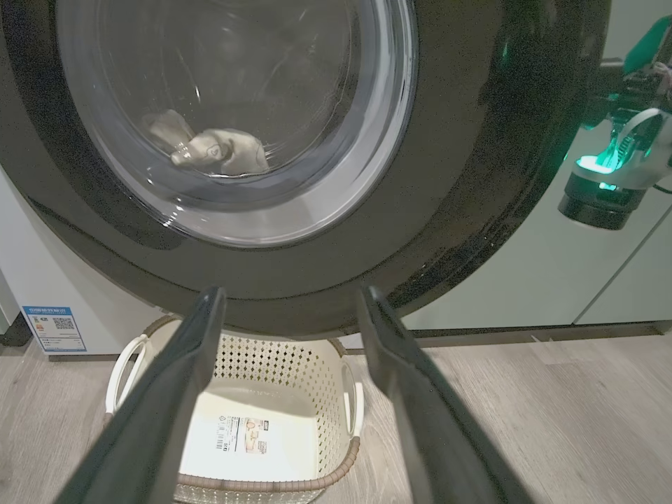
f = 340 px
(1) distance camera point (586, 254)
Solution: Somewhere near 62.0 cm.
(2) Do you see a washing machine anywhere?
Solution: yes
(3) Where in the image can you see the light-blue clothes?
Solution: I'd need a view that shows the light-blue clothes, and this one doesn't.
